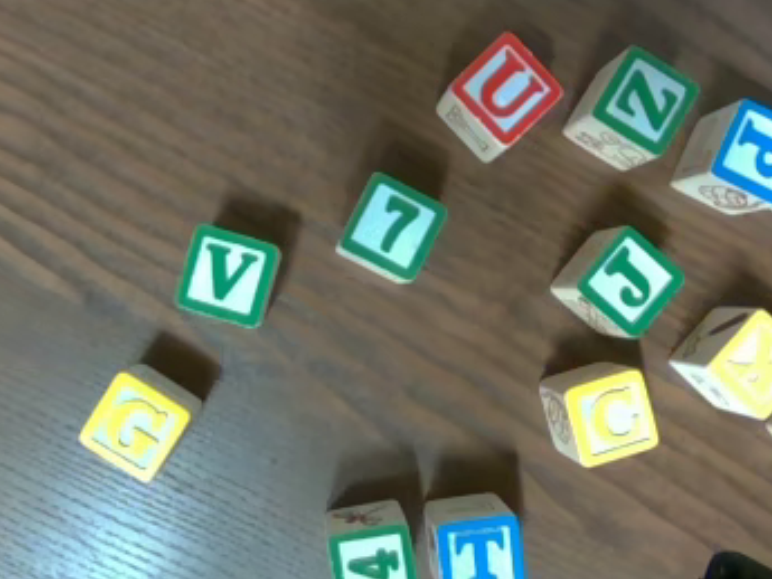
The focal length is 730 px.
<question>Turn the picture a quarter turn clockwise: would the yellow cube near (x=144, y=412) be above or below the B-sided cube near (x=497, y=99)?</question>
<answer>above</answer>
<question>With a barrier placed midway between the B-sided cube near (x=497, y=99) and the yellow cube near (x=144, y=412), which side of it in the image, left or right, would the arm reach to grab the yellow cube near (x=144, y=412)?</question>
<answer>left</answer>
